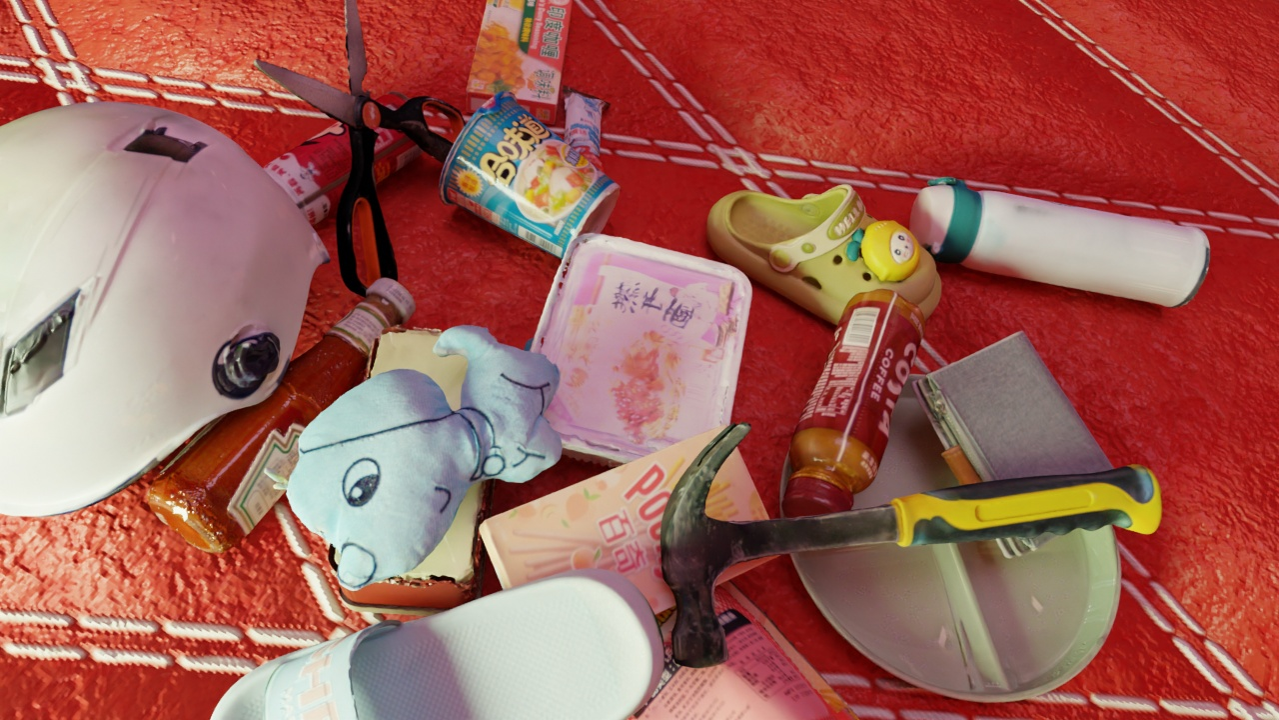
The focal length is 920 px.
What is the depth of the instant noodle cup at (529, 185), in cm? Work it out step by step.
Edge pixels: (469, 120), (602, 230)
Real span parallel to the image plane ≈ 13.0 cm
Span in pixels = sqrt((602 - 469)^2 + (230 - 120)^2) = 173 px
Distance from the camera = focal length * real span / span in pixels = 920 * 13.0 / 173 = 69.1 cm
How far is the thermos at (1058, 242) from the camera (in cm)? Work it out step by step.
Edge pixels: (910, 212), (1207, 272)
Real span parallel to the image plane ≈ 24.6 cm
Span in pixels = sqrt((1207 - 910)^2 + (272 - 212)^2) = 303 px
Distance from the camera = focal length * real span / span in pixels = 920 * 24.6 / 303 = 74.7 cm
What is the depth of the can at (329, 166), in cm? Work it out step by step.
Edge pixels: (279, 184), (406, 99)
Real span parallel to the image plane ≈ 11.7 cm
Span in pixels = sqrt((406 - 279)^2 + (184 - 99)^2) = 153 px
Distance from the camera = focal length * real span / span in pixels = 920 * 11.7 / 153 = 70.4 cm
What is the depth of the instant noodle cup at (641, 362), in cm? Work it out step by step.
Edge pixels: (622, 237), (622, 463)
Real span parallel to the image plane ≈ 15.5 cm
Span in pixels = 463 - 237 = 226 px
Distance from the camera = focal length * real span / span in pixels = 920 * 15.5 / 226 = 63.1 cm
